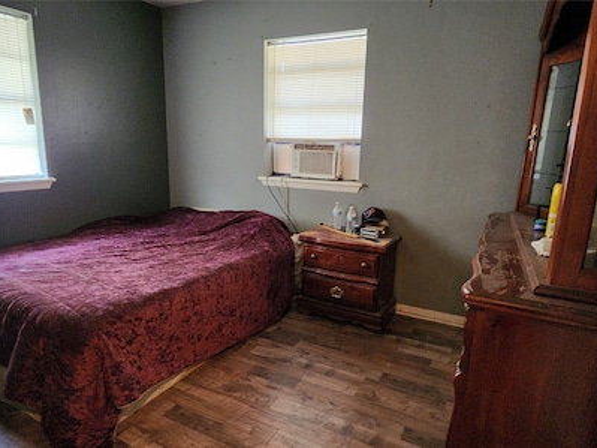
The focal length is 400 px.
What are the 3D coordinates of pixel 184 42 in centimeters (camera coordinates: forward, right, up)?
(342, -98, 157)

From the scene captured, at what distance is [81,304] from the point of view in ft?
5.38

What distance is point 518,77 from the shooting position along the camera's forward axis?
2333 millimetres

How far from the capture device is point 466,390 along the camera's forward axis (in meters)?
1.16

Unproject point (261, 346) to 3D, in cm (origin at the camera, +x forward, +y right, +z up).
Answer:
(243, -23, -75)

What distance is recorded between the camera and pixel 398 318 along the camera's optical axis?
9.37 feet

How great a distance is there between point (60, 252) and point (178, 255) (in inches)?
28.8

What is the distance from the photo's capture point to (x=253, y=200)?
3382 millimetres

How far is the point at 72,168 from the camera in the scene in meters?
3.02

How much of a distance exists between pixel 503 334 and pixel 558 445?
1.11ft

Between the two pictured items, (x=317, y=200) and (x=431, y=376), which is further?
(x=317, y=200)

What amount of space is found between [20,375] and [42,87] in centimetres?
206

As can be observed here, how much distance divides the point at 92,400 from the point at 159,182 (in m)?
2.47

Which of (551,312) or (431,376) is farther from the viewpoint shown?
(431,376)

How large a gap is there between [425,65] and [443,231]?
1.10 meters

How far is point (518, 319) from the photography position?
105 centimetres

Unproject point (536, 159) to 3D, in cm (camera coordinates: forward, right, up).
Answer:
(223, 134, 36)

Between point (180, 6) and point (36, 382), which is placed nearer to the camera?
point (36, 382)

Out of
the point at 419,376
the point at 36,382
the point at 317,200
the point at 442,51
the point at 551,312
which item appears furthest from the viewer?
the point at 317,200

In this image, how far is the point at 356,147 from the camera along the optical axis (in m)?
2.93

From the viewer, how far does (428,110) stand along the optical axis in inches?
102

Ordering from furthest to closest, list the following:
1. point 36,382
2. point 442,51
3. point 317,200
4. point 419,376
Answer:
point 317,200 → point 442,51 → point 419,376 → point 36,382

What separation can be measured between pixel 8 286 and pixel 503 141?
278cm
